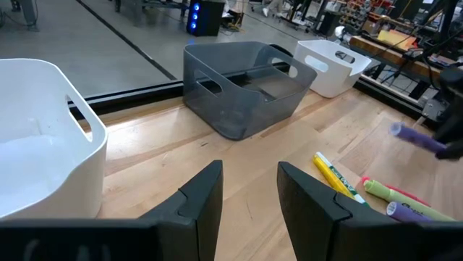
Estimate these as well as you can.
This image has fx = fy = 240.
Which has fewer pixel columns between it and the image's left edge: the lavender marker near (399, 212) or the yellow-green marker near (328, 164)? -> the yellow-green marker
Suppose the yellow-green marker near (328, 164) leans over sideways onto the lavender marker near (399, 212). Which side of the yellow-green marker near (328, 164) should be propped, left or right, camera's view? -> right
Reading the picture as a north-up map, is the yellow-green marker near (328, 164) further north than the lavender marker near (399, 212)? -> yes
